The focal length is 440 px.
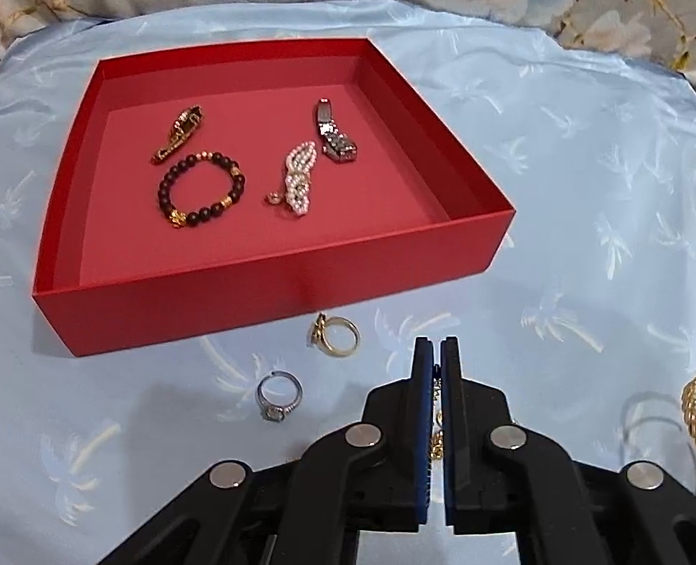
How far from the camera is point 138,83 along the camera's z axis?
0.313 m

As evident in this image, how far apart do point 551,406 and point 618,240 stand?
0.162m

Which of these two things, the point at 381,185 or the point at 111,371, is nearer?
the point at 111,371

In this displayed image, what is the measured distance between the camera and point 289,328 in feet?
0.715

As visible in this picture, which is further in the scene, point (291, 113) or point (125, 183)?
point (291, 113)

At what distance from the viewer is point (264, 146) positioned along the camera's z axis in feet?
1.013

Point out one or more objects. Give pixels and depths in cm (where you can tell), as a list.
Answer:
- silver ring (279, 395)
- red tray (265, 272): 18.8 cm
- dark bead bracelet (201, 190)
- gold ring (336, 336)
- blue cloth (615, 172): 32.5 cm
- dark metal band (333, 131)

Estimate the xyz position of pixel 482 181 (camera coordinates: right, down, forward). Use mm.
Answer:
(77, -58, 239)

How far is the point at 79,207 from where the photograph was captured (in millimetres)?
233

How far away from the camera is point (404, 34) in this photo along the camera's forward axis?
40.2 cm

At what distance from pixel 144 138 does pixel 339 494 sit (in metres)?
0.315

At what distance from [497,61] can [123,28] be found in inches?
16.67

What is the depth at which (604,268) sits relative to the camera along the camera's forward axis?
0.266 metres

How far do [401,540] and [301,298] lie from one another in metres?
0.119

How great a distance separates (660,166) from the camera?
1.188 feet

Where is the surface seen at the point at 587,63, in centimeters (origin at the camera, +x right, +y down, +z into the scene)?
(31.1, -29.2, 47.0)

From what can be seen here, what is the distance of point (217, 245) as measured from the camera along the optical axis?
0.246 meters

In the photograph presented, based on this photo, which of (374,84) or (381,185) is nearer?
(381,185)
